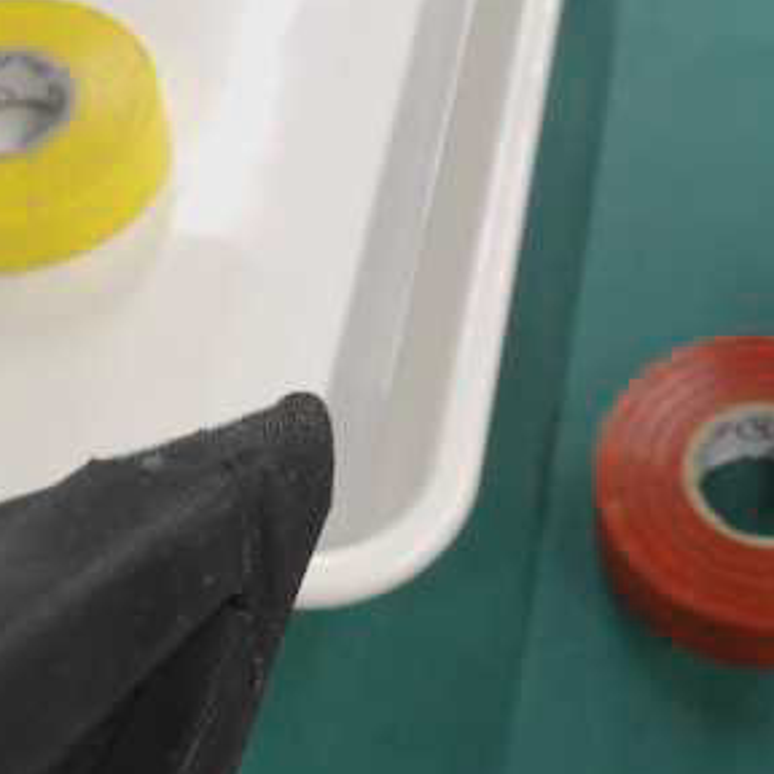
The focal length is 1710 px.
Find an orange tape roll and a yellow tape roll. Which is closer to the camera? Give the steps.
Orange tape roll: pixel (740, 595), depth ≈ 34.8 cm
Yellow tape roll: pixel (4, 124), depth ≈ 42.5 cm
Compare the depths: 34.8 < 42.5
Closer: orange tape roll
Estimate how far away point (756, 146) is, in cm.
44.5
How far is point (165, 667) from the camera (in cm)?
13.8
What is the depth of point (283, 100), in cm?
44.3
